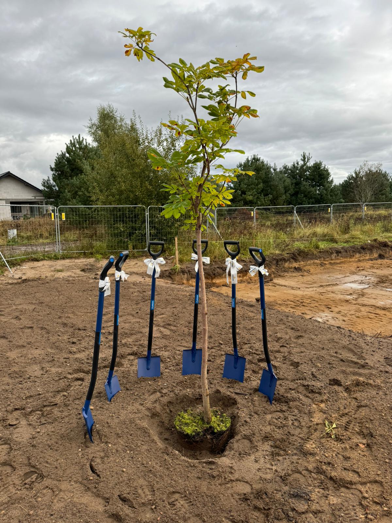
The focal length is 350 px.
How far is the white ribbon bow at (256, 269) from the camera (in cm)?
316.4
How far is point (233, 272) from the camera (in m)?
3.447
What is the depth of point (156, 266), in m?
3.580
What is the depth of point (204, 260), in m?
3.351
